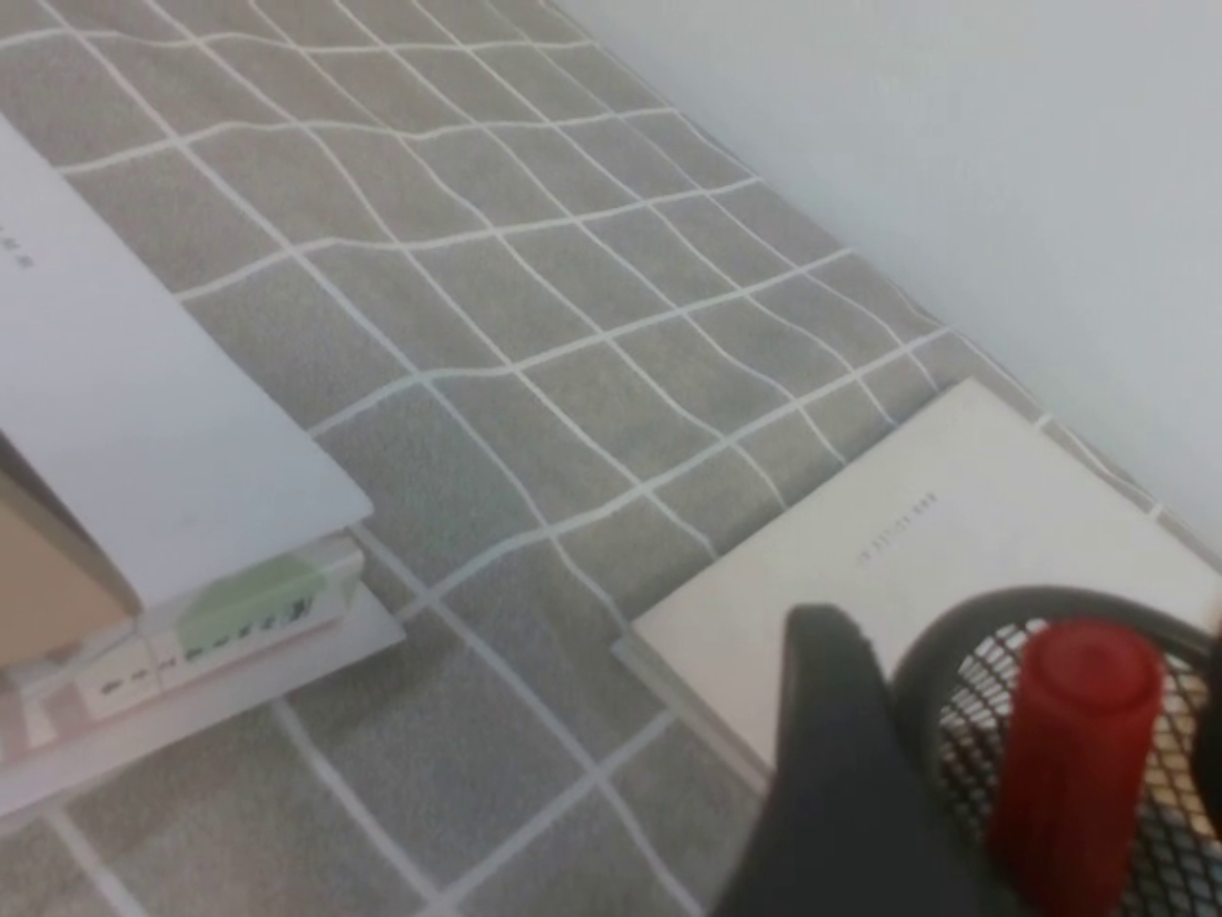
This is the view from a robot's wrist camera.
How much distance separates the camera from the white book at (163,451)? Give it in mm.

~194 millimetres.

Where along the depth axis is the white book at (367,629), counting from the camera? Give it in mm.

~212 millimetres.

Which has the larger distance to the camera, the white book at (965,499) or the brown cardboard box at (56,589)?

The white book.

